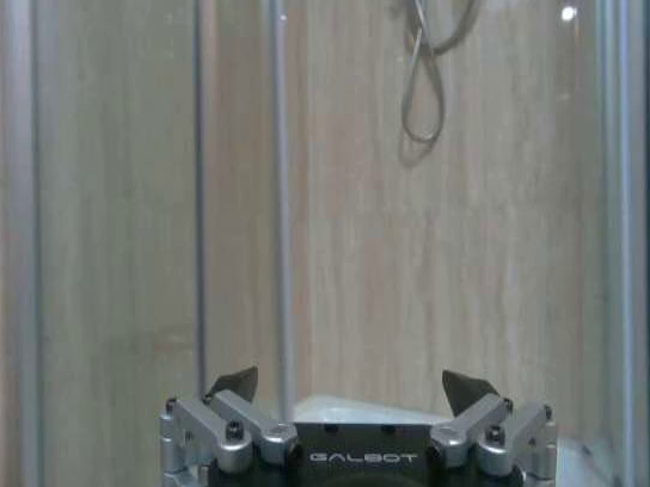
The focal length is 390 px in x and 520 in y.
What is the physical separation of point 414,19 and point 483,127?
328 millimetres

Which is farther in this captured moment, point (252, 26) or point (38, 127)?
point (252, 26)

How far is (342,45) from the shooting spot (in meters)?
1.269

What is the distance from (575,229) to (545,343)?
228 mm

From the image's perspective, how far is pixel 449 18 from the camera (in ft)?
3.705

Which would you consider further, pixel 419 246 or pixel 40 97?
pixel 419 246

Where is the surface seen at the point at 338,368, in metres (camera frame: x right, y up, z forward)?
(0.046, -0.298, 1.234)

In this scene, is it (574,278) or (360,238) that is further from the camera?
(360,238)

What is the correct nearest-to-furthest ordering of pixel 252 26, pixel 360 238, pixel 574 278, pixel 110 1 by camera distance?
pixel 110 1, pixel 574 278, pixel 252 26, pixel 360 238

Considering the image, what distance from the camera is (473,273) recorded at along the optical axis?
106.8 centimetres

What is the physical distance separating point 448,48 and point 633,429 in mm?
845

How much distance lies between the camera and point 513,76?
1.049 meters

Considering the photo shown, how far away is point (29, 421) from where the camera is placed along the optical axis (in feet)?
1.946

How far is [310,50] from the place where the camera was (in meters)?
1.310

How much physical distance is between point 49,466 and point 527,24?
1.271m

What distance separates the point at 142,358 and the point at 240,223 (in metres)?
0.412

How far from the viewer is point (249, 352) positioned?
1.005m

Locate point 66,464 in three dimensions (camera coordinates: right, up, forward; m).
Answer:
(-0.398, -0.257, 0.602)

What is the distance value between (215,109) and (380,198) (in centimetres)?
52.1

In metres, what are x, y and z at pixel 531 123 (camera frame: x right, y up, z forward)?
(0.549, 0.239, 1.025)

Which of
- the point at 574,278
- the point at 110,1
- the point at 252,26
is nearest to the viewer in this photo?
the point at 110,1

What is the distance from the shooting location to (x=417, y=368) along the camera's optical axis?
112.5cm

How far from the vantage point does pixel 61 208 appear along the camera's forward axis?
620 mm
